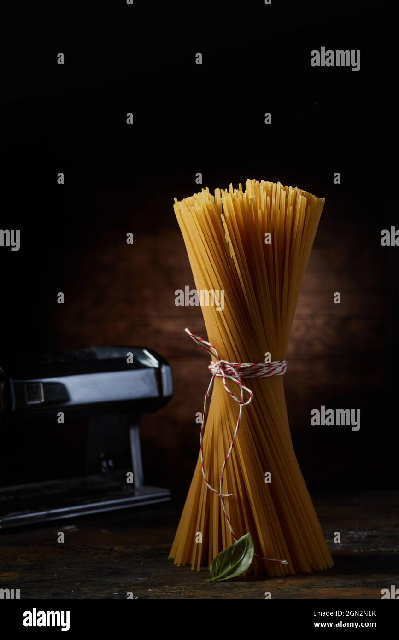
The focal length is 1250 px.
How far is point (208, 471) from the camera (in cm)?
81.4
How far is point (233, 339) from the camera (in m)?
0.804
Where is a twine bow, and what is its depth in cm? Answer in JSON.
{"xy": [236, 378], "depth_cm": 80.2}
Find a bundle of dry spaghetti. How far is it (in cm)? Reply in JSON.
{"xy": [246, 340], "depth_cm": 80.2}
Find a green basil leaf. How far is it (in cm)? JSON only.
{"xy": [232, 560], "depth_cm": 78.4}
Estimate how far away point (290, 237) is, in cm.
80.3
